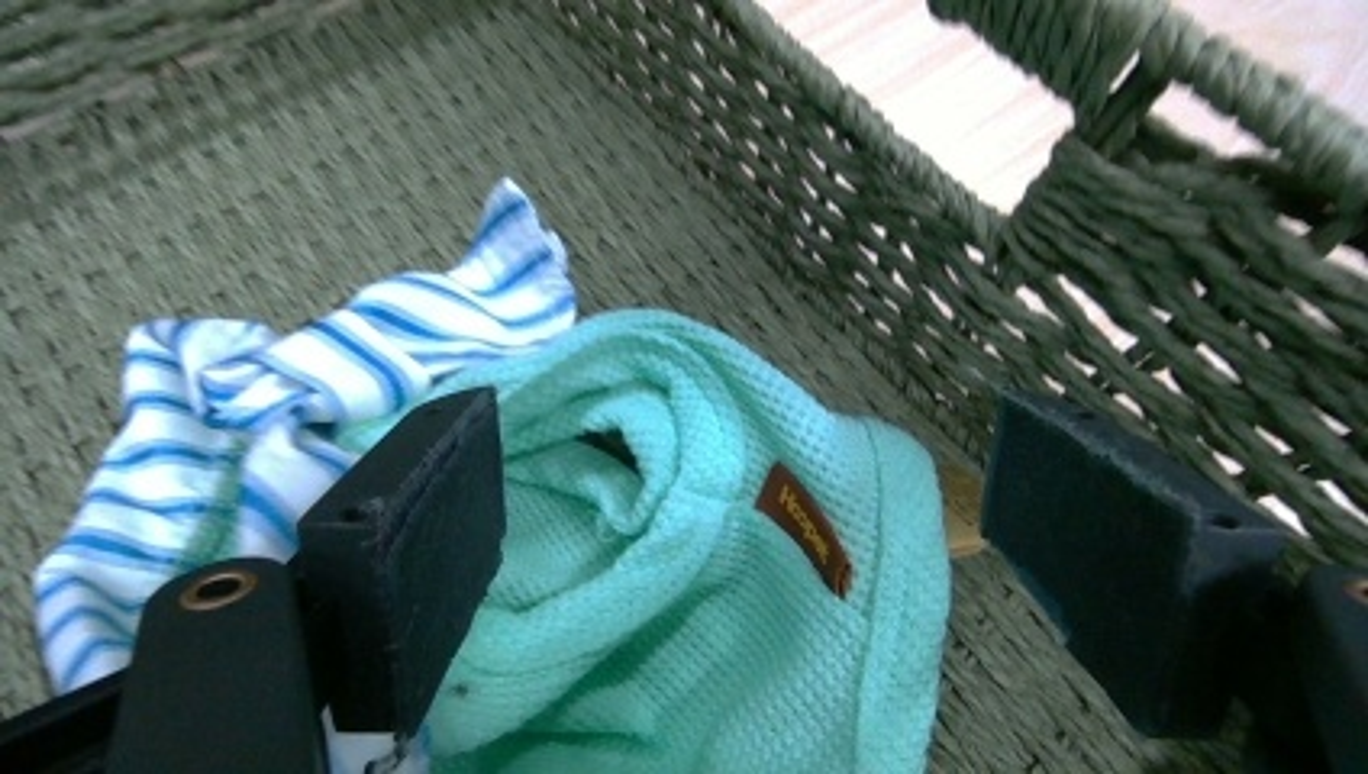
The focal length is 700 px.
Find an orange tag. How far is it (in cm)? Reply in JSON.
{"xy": [785, 504], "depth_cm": 14.4}
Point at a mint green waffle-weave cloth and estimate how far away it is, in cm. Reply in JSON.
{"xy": [666, 653], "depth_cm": 14.7}
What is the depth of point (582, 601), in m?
0.14
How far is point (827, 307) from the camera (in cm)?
19.7
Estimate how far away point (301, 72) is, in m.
0.24
